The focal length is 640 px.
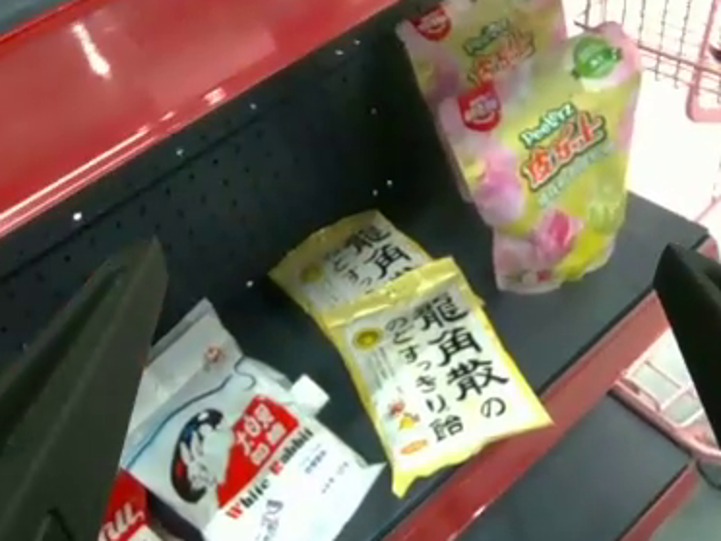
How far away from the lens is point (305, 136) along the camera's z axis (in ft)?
2.005

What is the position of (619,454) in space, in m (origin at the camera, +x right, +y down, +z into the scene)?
(0.346, 0.247, 0.845)

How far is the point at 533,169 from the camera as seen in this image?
0.513 m

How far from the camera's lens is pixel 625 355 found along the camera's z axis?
1.846 feet

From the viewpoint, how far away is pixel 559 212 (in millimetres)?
536

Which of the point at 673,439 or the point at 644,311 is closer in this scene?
the point at 644,311

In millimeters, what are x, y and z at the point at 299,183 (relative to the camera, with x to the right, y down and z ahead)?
(-60, -85, 634)

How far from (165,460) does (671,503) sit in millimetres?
659

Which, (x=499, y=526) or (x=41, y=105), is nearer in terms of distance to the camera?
(x=41, y=105)

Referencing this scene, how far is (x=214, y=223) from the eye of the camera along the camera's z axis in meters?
0.596

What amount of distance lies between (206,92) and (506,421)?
1.249 feet

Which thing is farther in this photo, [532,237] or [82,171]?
[532,237]

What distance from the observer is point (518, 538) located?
801mm

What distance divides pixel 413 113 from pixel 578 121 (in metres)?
0.208

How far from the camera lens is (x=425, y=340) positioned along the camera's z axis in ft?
1.785

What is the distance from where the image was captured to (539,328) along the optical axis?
56.3 cm

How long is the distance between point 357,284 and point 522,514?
0.427 metres

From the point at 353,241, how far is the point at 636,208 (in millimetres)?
281

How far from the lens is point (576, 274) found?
58.1cm

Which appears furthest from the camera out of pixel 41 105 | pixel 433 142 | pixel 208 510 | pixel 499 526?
pixel 499 526

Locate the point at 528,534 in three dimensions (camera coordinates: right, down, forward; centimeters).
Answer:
(21.3, 33.7, 80.2)

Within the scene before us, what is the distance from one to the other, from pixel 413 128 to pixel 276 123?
167mm

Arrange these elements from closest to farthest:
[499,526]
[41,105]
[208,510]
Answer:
[41,105], [208,510], [499,526]
